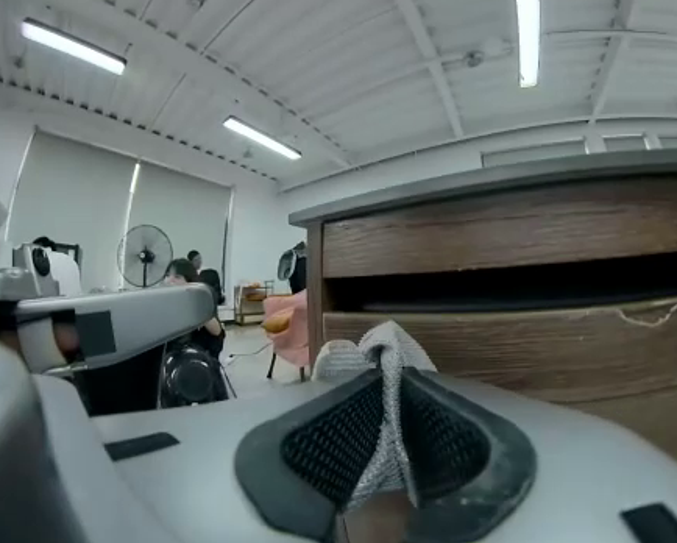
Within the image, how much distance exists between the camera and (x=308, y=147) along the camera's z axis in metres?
3.546

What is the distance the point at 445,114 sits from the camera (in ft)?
8.141

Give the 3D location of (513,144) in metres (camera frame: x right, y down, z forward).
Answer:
(2.321, -1.751, 2.360)

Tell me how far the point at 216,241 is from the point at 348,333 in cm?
460.9

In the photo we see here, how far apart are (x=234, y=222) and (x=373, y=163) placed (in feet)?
8.907

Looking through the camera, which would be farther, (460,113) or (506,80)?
(460,113)

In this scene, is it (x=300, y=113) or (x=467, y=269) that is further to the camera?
(x=300, y=113)

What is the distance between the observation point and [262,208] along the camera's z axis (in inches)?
184.16

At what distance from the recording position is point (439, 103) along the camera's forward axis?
2.304 metres

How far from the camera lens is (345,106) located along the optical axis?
257.9 centimetres

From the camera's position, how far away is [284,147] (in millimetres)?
2947

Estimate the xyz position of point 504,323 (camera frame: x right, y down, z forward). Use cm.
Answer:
(9.7, 3.4, 11.7)

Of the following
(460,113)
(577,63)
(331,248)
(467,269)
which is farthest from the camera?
(460,113)

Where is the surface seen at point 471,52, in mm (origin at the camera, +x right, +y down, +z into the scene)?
(980, -1793, 1244)

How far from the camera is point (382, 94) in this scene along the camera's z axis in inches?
90.10

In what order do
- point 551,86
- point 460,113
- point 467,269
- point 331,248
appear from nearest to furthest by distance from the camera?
point 467,269 < point 331,248 < point 551,86 < point 460,113

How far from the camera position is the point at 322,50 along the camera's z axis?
1754 millimetres

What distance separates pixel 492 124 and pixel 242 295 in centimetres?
472.0

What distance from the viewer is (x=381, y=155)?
3.414 meters

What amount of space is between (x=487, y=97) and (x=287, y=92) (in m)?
2.399

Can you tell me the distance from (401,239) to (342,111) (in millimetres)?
3220

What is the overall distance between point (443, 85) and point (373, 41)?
83.6 cm

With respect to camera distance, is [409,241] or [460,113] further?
[460,113]
